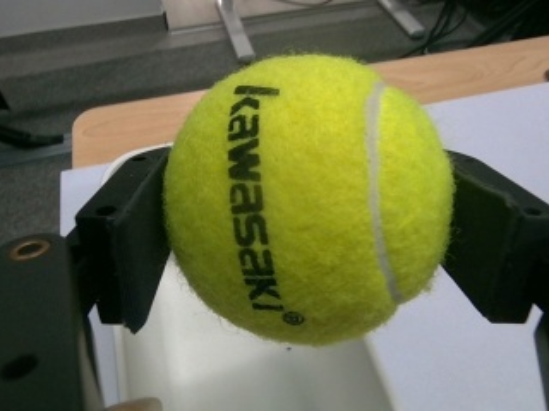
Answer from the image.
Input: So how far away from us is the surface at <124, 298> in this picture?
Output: 0.081 m.
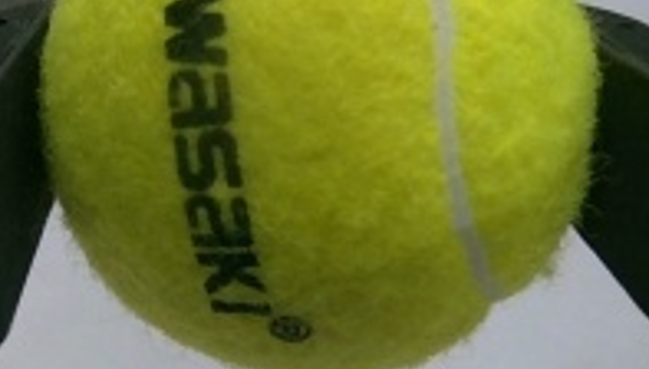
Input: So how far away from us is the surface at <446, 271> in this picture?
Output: 0.080 m.
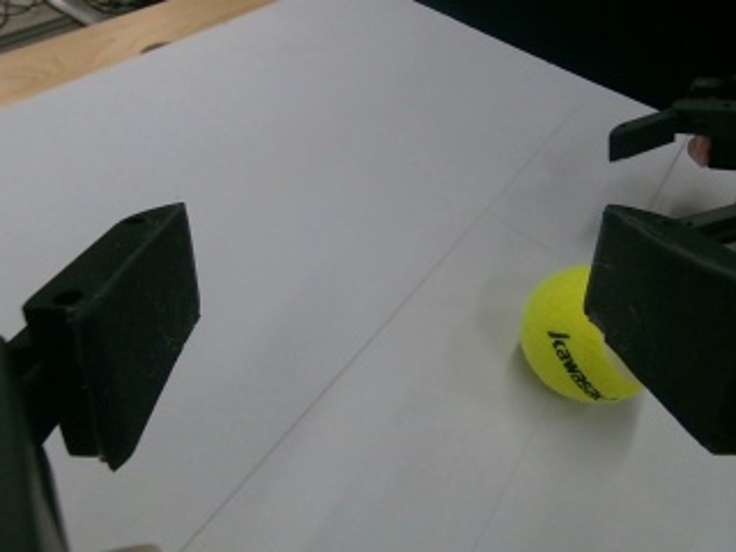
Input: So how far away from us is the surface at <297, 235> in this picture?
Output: 0.301 m.
